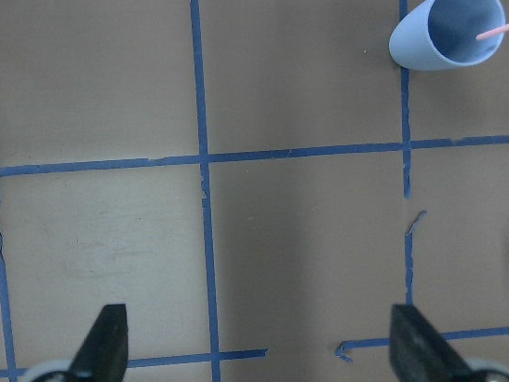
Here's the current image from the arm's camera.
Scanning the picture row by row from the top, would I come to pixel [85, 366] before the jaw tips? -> No.
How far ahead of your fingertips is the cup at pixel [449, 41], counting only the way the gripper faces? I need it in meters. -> About 0.328 m, forward only.
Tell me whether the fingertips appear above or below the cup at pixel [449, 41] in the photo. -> In the photo, the fingertips are below the cup at pixel [449, 41].
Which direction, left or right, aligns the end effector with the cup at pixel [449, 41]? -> Going by the photo, right.
